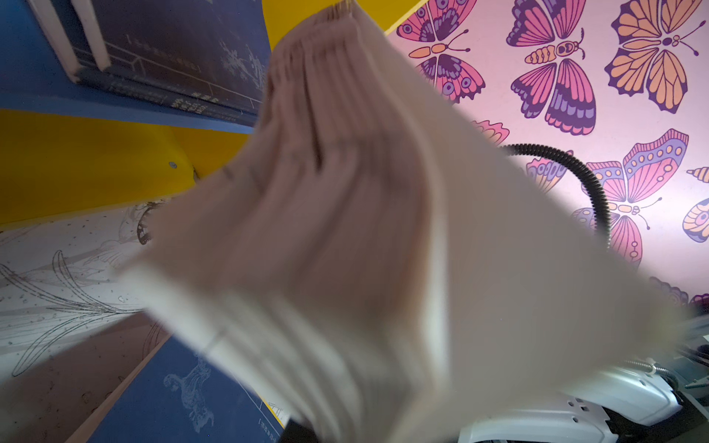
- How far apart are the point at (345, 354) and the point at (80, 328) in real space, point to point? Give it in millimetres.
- 244 millimetres.
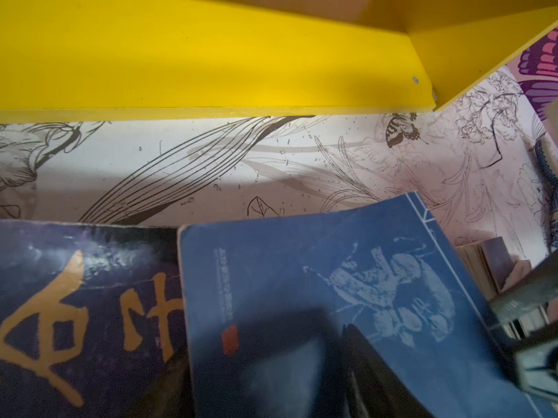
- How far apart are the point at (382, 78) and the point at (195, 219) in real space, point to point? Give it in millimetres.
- 257 millimetres.
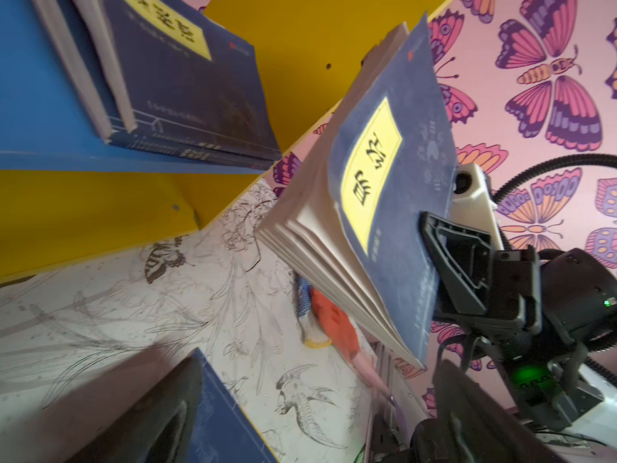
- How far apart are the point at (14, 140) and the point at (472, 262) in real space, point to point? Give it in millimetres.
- 286 millimetres.
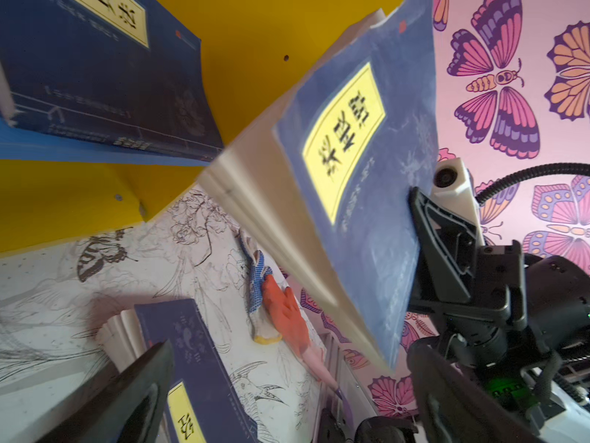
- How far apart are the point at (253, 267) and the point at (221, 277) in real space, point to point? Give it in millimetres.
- 84 millimetres.
